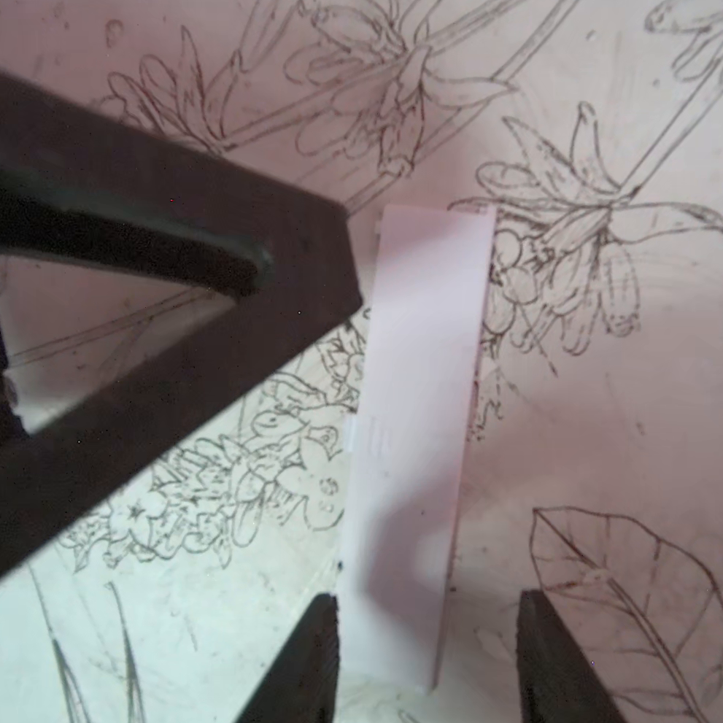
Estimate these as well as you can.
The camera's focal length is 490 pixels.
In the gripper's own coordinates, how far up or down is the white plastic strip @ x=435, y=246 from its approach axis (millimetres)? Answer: It's 57mm up.
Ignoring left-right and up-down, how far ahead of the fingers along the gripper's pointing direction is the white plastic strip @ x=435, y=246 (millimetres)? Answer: The white plastic strip @ x=435, y=246 is 42mm ahead.
